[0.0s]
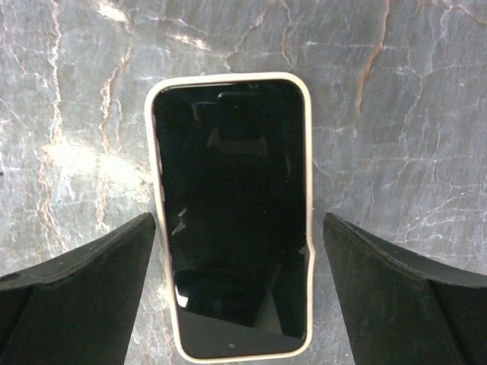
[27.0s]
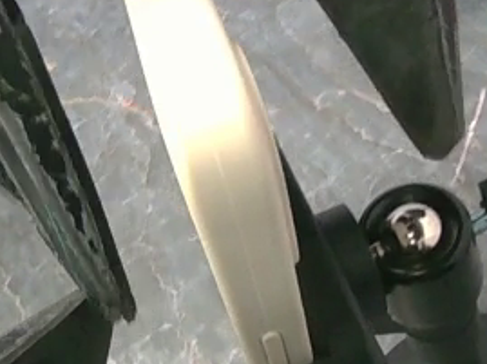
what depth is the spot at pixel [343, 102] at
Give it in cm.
The z-distance from the camera to the spot at pixel [343, 102] is 43.1 centimetres.
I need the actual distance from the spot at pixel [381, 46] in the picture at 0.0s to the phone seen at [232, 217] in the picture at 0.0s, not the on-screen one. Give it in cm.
The spot at pixel [381, 46] in the picture at 0.0s and the phone seen at [232, 217] in the picture at 0.0s are 11.0 centimetres apart.
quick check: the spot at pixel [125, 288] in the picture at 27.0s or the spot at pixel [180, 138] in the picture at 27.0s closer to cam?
When the spot at pixel [125, 288] in the picture at 27.0s and the spot at pixel [180, 138] in the picture at 27.0s are compared by distance to the camera, the closer is the spot at pixel [180, 138] in the picture at 27.0s.
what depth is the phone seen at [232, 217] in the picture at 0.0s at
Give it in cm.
The distance from the camera to the phone seen at [232, 217] in the picture at 0.0s is 15.4 centimetres.
